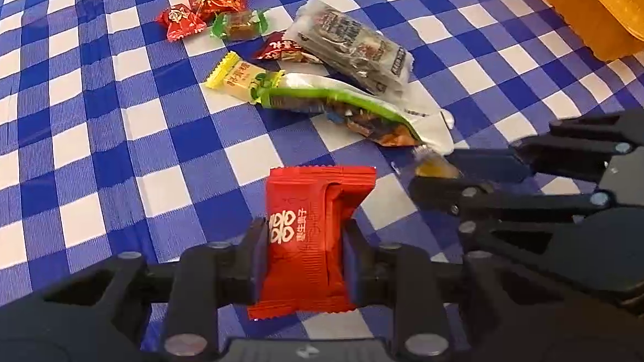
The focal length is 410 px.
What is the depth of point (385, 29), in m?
0.309
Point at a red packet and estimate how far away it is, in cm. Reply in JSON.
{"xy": [310, 202], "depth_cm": 14.2}
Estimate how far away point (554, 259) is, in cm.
11.1
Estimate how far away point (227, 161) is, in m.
0.237
